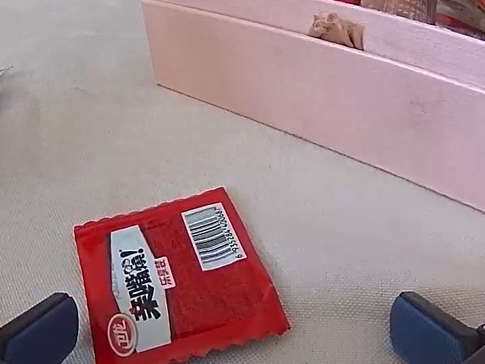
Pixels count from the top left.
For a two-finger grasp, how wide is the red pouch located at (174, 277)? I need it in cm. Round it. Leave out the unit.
6
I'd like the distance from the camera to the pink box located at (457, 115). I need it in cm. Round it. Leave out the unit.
16
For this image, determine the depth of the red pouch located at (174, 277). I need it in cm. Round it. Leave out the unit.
16
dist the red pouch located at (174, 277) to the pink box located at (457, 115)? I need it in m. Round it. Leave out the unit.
0.11
